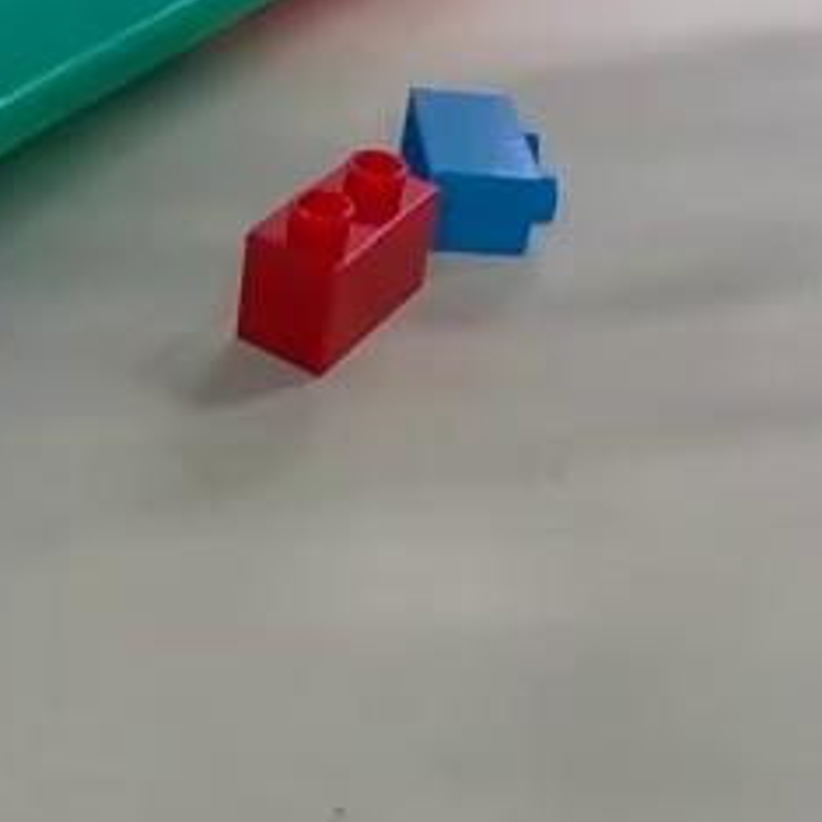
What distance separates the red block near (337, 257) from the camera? It's about 210 mm away.
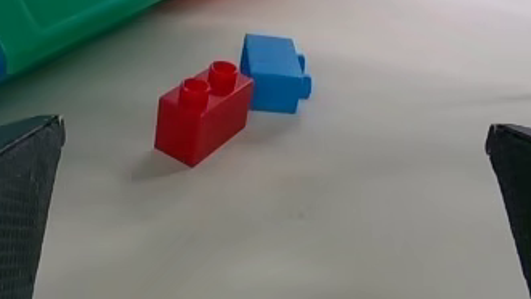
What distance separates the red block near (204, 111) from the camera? It's about 203 mm away.
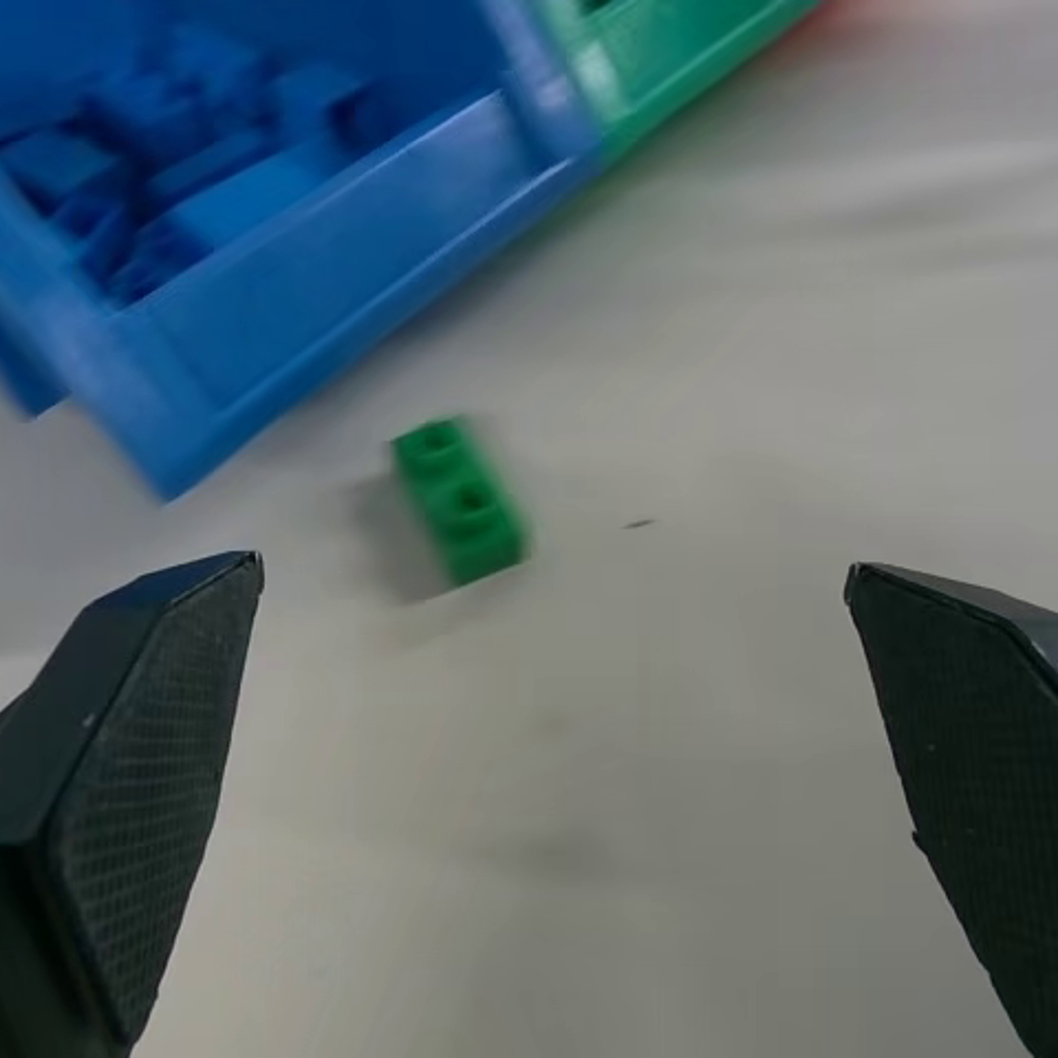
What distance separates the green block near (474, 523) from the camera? It's about 169 mm away.
